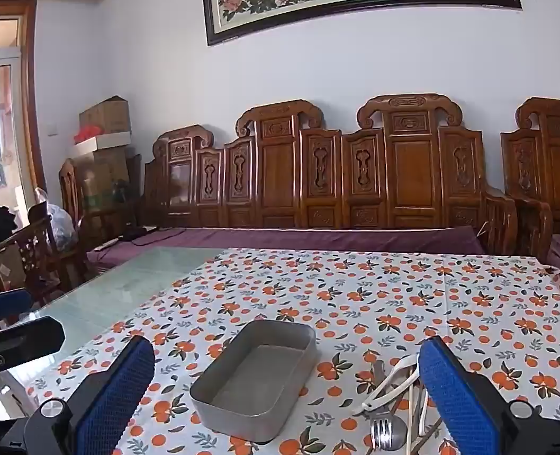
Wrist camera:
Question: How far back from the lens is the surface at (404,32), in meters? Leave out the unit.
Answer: 1.35

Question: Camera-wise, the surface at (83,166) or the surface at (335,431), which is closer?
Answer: surface at (335,431)

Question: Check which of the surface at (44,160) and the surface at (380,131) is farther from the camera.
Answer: surface at (44,160)

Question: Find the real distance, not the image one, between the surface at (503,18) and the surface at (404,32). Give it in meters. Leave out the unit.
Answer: 0.56

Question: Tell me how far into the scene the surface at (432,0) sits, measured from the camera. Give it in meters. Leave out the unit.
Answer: 1.22

